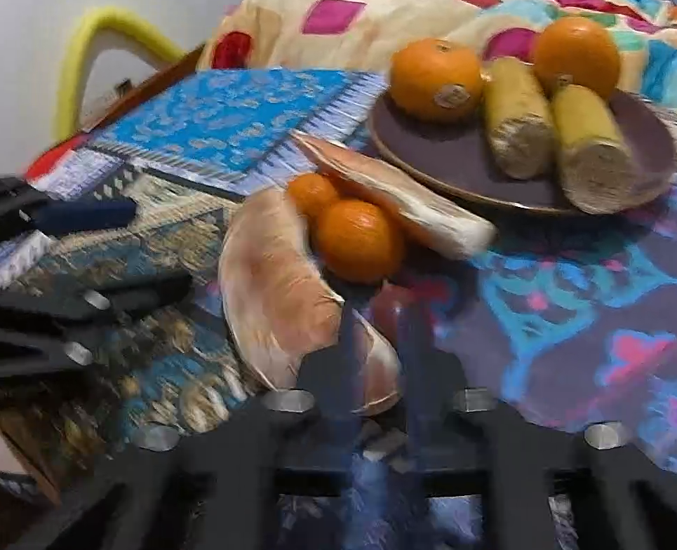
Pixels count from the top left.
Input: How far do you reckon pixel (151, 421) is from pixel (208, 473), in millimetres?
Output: 97
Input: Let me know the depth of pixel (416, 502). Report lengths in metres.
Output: 0.120
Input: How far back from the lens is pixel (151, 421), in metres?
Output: 0.149
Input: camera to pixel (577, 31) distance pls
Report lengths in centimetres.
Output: 21.7
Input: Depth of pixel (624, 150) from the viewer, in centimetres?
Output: 14.6
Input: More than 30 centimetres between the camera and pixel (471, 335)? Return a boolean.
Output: false
